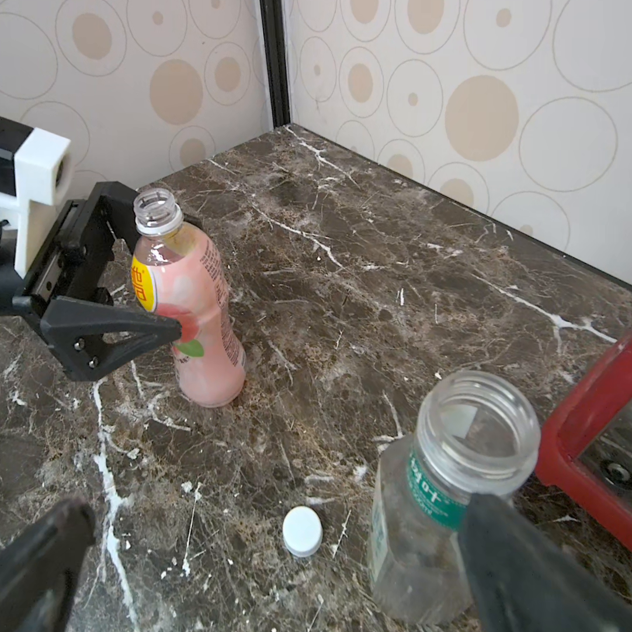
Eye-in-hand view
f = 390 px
1. Sighting down the gripper, is the bottle at (181, 286) within 40 mm of that line? (yes/no)
No
2. Please estimate how far the small white cap at (301, 530) lies ahead of the gripper tips along its pointing axis. A rough figure will do. Tell me briefly.
128 mm ahead.
3. how much further does the gripper need to advance to be level with the green label at (438, 505)
A rough figure will do. Answer in a sentence.
It's 44 mm.
4. What left/right and up/down correction puts the small white cap at (301, 530) dead ahead of the jaws? A rough figure will do. Tell me briefly.
About 15 mm to the right and 193 mm down.
5. Along the approach axis, how far is the bottle at (181, 286) ahead of the jaws? A rough figure will do. Tell me briefly.
192 mm ahead.
